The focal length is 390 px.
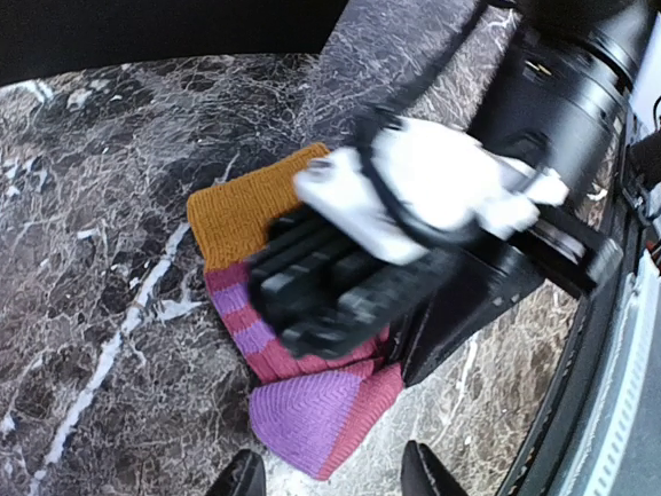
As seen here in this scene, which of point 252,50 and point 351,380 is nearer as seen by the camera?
point 351,380

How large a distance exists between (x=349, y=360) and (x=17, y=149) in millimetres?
199

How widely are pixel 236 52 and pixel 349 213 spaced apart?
0.625ft

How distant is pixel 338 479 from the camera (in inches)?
6.40

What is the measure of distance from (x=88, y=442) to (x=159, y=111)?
168mm

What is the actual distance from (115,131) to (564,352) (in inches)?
12.70

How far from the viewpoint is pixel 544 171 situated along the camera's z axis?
0.352 feet

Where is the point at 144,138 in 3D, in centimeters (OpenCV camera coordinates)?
(-9.6, -5.7, 18.4)

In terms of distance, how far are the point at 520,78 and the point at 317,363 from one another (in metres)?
0.14

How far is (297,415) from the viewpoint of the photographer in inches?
5.70

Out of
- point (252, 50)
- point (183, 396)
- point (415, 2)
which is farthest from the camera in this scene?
point (415, 2)

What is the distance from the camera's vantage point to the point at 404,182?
0.287 ft

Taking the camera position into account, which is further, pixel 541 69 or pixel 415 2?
pixel 415 2

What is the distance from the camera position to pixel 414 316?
0.15 metres

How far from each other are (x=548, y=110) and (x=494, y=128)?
0.77 inches

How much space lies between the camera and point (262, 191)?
17.3 centimetres

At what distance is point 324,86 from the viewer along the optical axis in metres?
0.24

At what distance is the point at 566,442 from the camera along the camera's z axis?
22.1 centimetres

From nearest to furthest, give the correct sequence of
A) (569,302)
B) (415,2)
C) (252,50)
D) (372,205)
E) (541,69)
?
(372,205), (541,69), (252,50), (569,302), (415,2)

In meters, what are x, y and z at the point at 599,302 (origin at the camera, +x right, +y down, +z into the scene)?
(0.234, 0.047, 0.285)

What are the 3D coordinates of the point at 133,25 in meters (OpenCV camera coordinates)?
(-0.105, -0.120, 0.170)

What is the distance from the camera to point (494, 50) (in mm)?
359

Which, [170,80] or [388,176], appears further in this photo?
[170,80]
